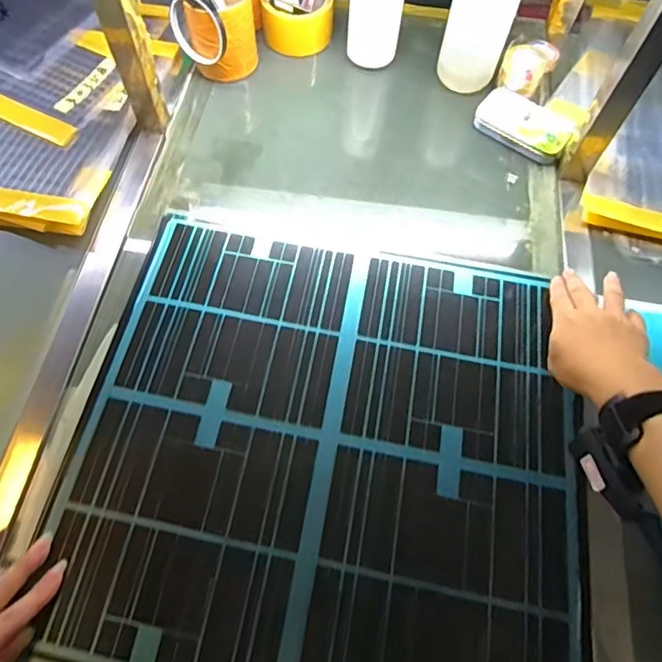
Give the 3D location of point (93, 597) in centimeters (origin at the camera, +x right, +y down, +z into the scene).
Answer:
(-18.7, 20.5, 45.1)

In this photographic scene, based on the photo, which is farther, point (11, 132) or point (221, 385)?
point (11, 132)

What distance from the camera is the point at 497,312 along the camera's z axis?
0.563 m

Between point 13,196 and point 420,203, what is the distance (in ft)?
1.445

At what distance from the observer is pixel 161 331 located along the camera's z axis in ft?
1.766

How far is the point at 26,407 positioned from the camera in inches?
19.98

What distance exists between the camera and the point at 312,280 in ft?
1.862

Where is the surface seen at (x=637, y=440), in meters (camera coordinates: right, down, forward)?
(0.204, 0.070, 0.379)

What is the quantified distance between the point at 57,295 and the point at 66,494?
7.86 inches

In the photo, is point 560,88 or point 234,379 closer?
point 234,379

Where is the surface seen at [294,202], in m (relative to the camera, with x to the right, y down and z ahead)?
(-0.043, -0.150, 0.611)

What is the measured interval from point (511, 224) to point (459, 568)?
355 mm

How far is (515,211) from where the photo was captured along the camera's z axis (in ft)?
2.029

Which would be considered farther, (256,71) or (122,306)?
(256,71)

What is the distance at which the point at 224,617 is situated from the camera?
452mm

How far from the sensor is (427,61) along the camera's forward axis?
0.685 meters

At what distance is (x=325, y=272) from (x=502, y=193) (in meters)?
0.233

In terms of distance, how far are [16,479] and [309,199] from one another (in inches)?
15.57

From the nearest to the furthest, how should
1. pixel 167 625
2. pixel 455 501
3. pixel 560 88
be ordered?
1. pixel 167 625
2. pixel 455 501
3. pixel 560 88

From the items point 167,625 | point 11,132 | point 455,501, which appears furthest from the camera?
point 11,132

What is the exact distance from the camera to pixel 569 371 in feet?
1.517

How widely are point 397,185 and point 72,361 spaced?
0.394m

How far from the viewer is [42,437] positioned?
1.630ft
